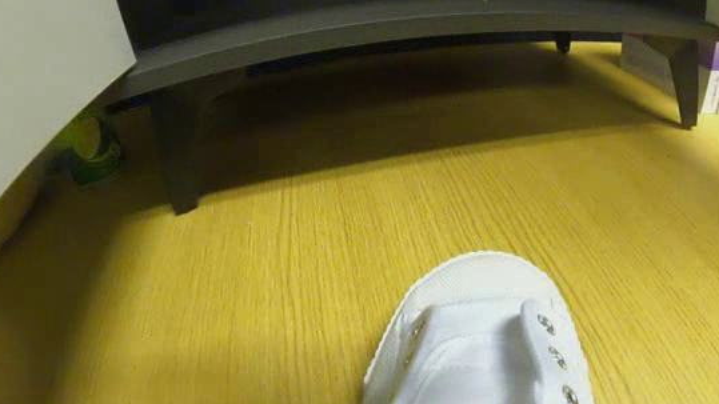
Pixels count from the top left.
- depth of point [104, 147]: 14.3 inches
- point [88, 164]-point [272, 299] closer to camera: point [272, 299]
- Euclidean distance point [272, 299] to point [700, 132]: 17.1 inches
